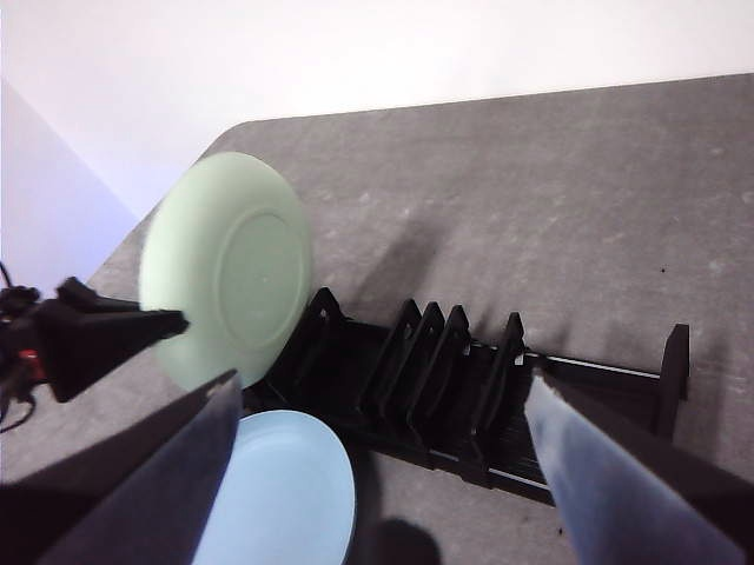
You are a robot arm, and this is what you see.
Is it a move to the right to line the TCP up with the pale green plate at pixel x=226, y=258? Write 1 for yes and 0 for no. 0
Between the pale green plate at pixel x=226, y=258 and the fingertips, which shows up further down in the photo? The fingertips.
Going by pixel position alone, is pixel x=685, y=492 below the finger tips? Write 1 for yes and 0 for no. 1.
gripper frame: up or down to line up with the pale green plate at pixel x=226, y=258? Down.
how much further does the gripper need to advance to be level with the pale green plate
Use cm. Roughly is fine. 26cm forward.
